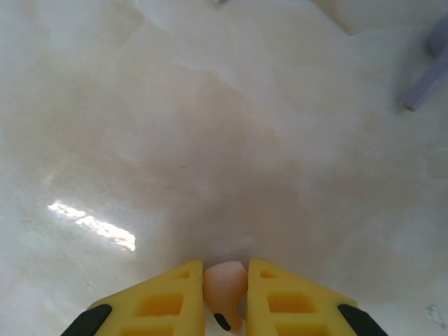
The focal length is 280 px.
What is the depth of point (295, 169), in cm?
9.0
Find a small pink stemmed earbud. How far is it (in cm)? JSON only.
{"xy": [224, 290], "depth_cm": 8.9}
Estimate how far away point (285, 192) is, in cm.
9.1
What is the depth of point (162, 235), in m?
0.092
